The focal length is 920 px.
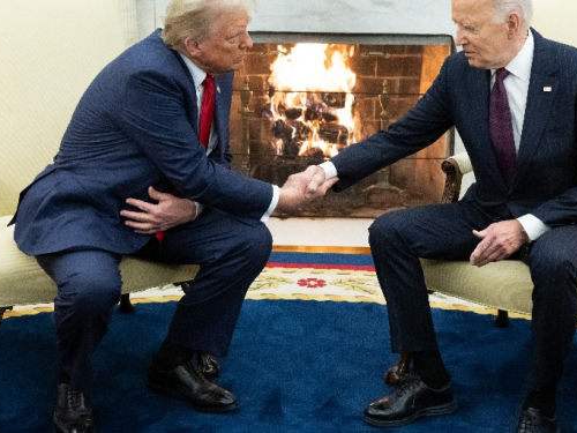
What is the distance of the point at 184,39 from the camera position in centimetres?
235

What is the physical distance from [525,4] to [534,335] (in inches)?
32.8

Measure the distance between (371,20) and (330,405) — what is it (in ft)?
6.81

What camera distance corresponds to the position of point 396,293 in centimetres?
238

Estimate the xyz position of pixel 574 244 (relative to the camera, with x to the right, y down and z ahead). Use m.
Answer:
(0.69, 0.07, 2.18)

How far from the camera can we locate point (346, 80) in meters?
4.25

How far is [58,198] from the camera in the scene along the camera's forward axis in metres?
2.35

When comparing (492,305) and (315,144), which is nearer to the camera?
(492,305)

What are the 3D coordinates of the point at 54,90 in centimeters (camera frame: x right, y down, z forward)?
(-71, -38, 284)

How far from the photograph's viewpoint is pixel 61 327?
7.31 feet

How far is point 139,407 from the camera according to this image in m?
2.51

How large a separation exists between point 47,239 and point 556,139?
1295mm

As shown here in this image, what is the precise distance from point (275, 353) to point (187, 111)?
842mm

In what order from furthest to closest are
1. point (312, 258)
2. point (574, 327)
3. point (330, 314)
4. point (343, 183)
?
point (312, 258)
point (330, 314)
point (343, 183)
point (574, 327)

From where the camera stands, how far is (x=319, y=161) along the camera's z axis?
4.42 meters

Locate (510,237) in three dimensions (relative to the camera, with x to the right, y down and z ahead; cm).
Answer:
(55, 5, 225)

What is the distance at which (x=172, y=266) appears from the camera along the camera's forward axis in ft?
8.07

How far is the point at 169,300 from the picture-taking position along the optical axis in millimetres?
3297

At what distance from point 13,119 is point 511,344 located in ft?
5.47

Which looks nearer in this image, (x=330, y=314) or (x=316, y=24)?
(x=330, y=314)

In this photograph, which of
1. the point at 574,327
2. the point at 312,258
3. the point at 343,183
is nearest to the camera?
the point at 574,327

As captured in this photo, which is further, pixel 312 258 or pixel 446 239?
pixel 312 258

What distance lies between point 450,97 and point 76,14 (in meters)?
1.19
